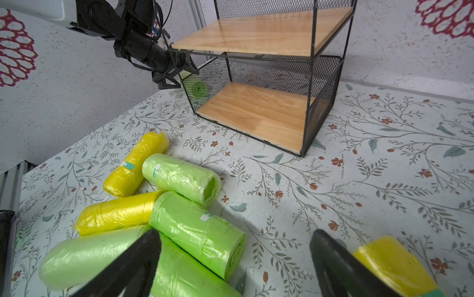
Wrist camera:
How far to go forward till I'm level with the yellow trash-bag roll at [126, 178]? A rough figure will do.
18 cm.
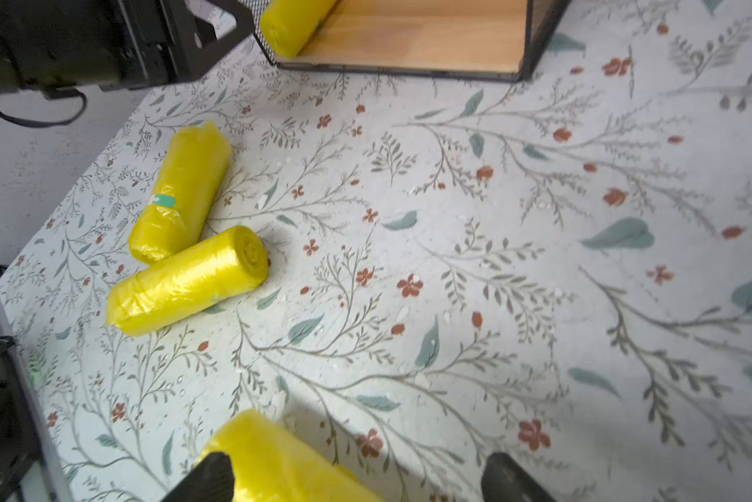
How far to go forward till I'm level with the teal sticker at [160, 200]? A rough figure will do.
23 cm.
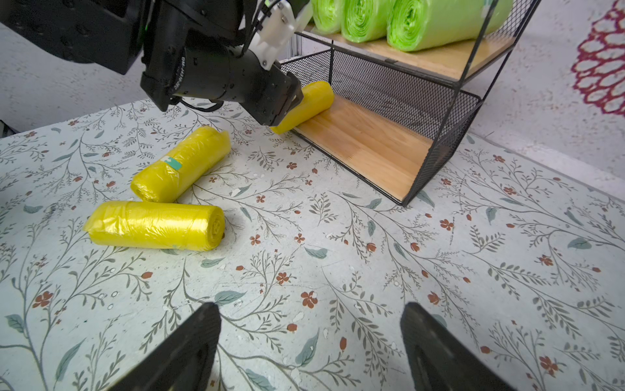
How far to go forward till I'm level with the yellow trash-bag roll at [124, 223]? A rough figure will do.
13 cm.
